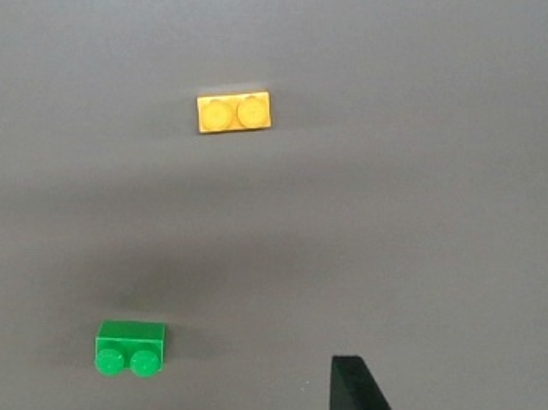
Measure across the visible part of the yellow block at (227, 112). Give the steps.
Actual size ≈ 6.1 cm
Edges: (199, 115), (270, 109)
Apparent size = √((270 - 199)² + (115 - 109)²) = 71 px
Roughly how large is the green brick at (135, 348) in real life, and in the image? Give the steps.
Actual size ≈ 6.2 cm
Edges: (95, 347), (163, 350)
Apparent size = √((163 - 95)² + (350 - 347)²) = 68 px
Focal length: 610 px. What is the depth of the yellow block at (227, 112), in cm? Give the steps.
Distance = focal length · actual size / apparent size = 610 · 6.1 / 71 = 52.4 cm
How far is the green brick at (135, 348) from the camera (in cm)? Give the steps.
Distance = focal length · actual size / apparent size = 610 · 6.2 / 68 = 55.6 cm
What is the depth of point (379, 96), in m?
0.564
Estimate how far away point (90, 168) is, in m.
0.573
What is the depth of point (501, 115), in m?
0.567
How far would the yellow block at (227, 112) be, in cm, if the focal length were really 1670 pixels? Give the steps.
Distance = focal length · actual size / apparent size = 1670 · 6.1 / 71 = 143.5 cm
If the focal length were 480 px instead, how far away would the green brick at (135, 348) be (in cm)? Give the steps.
Distance = focal length · actual size / apparent size = 480 · 6.2 / 68 = 43.8 cm
